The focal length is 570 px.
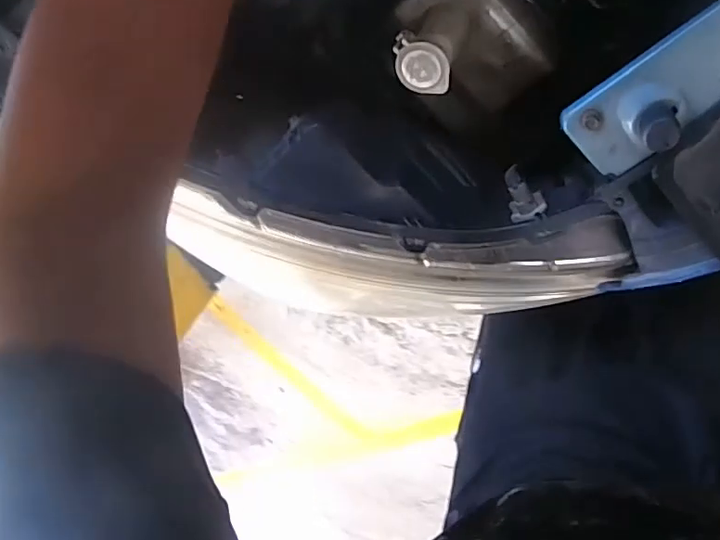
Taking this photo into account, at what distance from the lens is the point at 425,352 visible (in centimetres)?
183.9

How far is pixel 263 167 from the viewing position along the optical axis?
44.0 centimetres

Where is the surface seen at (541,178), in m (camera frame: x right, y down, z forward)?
(0.172, -0.085, 0.518)

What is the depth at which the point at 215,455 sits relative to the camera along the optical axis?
112.86 inches

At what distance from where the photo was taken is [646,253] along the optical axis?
1.449 feet

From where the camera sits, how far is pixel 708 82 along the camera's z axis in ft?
1.081

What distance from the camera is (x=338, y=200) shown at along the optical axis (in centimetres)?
43.5

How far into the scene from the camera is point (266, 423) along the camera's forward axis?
246.2 centimetres

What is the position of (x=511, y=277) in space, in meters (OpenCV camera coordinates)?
(0.131, 0.008, 0.485)

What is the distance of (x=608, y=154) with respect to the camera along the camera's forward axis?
1.298ft

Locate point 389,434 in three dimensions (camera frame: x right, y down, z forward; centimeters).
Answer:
(10.4, 66.2, 223.1)

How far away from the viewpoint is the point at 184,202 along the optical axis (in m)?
0.433
